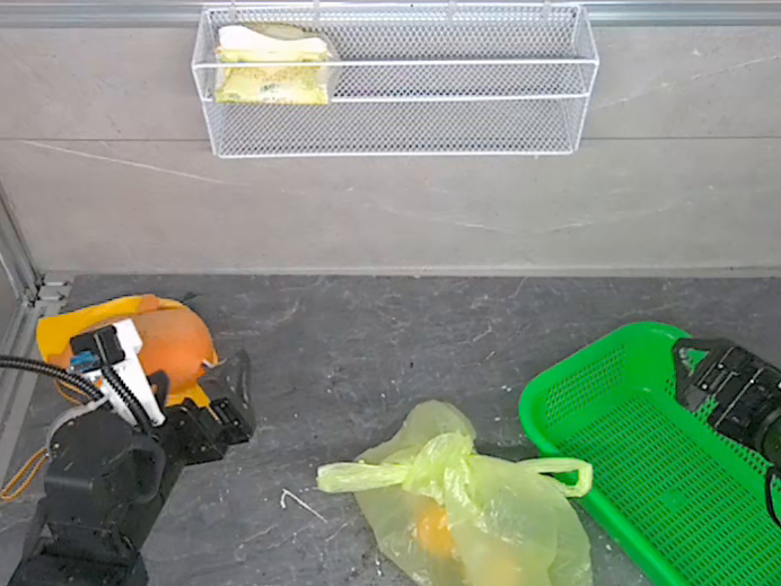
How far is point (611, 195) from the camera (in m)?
1.157
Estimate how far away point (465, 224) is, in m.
1.201
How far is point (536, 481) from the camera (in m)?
0.831
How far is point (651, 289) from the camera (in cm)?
121.8
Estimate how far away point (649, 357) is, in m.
1.044
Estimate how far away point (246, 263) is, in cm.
126.8
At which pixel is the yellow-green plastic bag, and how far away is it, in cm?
(503, 542), 78.4 cm
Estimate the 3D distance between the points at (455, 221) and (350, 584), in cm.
54.1
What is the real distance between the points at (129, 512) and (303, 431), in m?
0.444
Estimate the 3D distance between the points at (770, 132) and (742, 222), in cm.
15.6
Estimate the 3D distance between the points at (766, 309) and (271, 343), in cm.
71.9
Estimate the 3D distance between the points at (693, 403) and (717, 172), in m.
0.567
